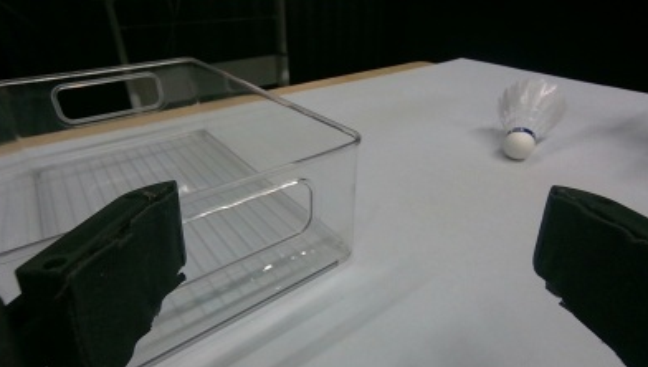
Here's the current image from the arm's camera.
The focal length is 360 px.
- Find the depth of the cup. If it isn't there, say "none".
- none
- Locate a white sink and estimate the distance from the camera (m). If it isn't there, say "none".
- none
